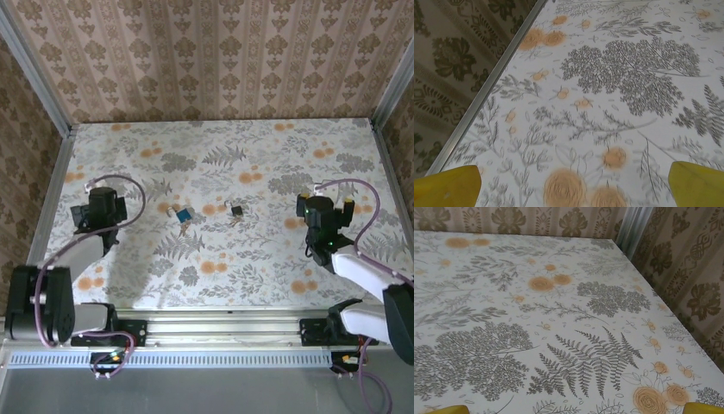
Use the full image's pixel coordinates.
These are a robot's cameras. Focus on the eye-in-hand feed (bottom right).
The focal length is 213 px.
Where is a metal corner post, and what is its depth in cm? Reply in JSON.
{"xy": [634, 226], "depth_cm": 50.5}
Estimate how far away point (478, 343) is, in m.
0.251
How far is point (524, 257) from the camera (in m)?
0.395
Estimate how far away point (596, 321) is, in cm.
31.5
